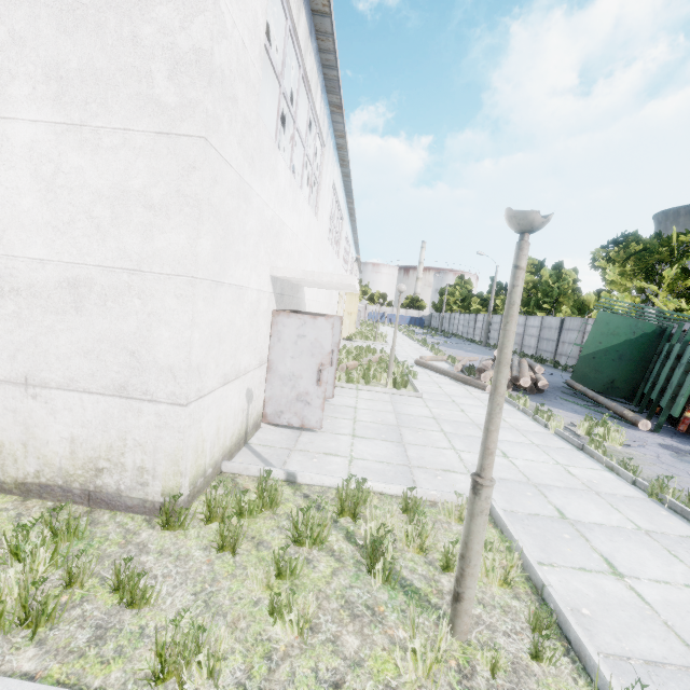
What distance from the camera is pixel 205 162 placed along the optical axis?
11.1 feet

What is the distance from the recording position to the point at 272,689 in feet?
7.32

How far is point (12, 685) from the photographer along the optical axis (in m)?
1.97

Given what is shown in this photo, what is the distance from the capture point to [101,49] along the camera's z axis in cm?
329

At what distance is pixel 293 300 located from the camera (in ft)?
27.1

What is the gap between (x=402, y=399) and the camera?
1024cm

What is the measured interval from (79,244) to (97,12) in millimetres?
2162

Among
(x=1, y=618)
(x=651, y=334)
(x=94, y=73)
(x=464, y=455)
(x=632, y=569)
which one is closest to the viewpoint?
(x=1, y=618)

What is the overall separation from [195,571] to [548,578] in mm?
3467

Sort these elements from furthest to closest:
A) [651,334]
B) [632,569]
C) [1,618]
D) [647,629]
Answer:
[651,334] → [632,569] → [647,629] → [1,618]

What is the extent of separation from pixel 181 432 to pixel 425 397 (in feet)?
27.6

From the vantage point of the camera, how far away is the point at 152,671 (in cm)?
212

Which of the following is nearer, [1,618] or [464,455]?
[1,618]

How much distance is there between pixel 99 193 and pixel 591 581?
6.36 m

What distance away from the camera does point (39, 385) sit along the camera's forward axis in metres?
3.68

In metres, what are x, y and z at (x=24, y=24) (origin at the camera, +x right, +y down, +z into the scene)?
(-3.08, -3.08, 3.31)

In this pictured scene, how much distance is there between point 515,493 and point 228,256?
17.6 ft

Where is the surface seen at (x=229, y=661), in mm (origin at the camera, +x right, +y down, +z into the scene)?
(-797, 2175, 2371)

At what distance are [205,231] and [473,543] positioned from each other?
12.3ft

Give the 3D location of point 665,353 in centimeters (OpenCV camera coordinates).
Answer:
(1102, 28, 1185)

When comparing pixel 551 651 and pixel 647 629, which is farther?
pixel 647 629

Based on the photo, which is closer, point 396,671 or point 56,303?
point 396,671

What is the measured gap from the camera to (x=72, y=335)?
11.8 ft
